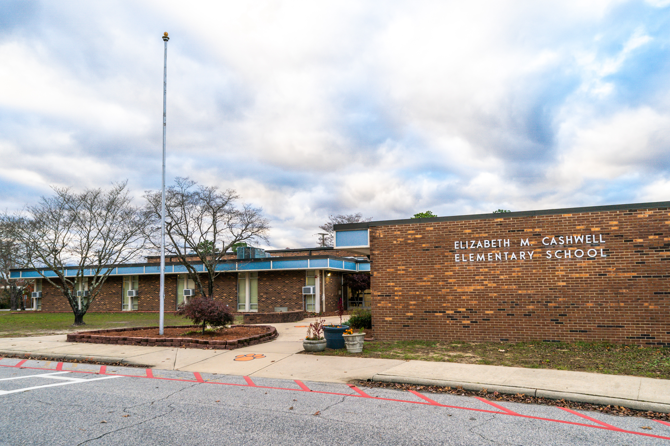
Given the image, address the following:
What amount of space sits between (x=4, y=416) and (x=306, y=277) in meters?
22.8

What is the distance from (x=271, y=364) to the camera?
1020cm

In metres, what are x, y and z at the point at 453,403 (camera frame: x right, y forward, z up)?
(1.94, 6.81, -2.95)

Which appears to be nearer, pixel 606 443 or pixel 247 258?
pixel 606 443

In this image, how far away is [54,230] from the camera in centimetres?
2242

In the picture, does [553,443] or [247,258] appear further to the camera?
[247,258]

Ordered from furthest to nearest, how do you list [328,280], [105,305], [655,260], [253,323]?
[105,305]
[328,280]
[253,323]
[655,260]

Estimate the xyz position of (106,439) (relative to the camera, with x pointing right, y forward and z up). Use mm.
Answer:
(-2805, 5109, -2657)

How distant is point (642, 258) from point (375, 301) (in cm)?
734

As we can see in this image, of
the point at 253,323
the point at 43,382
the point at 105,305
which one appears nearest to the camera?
the point at 43,382

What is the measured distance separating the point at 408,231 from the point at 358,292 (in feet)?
69.4

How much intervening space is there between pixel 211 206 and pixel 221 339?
647 inches

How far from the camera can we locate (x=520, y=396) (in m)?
7.08

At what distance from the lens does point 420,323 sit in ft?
41.3

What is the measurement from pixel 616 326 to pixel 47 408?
12701 mm

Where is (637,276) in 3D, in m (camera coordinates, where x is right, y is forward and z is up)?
(7.97, 10.98, -1.41)

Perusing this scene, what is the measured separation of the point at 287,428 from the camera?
18.1ft

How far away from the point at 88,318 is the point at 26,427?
2571 cm

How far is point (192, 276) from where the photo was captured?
98.5 feet

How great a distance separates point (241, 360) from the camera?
1068cm

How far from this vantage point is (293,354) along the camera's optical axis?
11477 mm

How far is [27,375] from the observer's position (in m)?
9.28

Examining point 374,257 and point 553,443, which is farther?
point 374,257
